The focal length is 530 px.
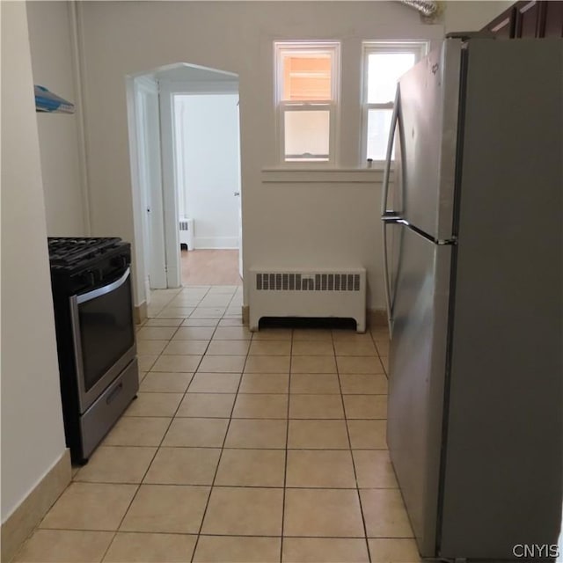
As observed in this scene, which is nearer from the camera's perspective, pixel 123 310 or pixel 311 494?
pixel 311 494

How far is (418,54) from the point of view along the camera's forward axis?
423 cm

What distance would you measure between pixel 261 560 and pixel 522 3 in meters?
2.97

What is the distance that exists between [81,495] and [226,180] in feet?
22.5

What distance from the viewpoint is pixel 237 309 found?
5117 millimetres

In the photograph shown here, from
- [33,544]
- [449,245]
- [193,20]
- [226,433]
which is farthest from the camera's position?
[193,20]

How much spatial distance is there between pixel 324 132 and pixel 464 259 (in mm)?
3051

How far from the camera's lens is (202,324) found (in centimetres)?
464

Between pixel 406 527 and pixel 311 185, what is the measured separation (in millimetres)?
2929

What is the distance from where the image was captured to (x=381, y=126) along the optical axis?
4332 millimetres

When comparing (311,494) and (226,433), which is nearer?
(311,494)

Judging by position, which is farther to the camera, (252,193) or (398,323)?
(252,193)

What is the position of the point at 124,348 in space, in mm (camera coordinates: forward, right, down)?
(2930, -870, 373)

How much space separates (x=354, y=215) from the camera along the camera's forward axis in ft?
14.5

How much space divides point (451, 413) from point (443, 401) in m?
0.04

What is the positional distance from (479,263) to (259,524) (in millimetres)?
1285

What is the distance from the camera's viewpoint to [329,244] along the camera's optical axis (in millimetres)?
4469

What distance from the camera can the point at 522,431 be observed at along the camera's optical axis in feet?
5.53

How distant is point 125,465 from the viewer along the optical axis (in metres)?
2.45

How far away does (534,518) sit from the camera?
175cm

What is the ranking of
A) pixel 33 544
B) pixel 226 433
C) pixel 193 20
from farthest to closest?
pixel 193 20, pixel 226 433, pixel 33 544

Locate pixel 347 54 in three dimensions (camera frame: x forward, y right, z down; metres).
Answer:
(4.14, 0.51, -1.77)

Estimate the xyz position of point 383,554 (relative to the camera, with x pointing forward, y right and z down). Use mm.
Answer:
(1883, 365, 972)
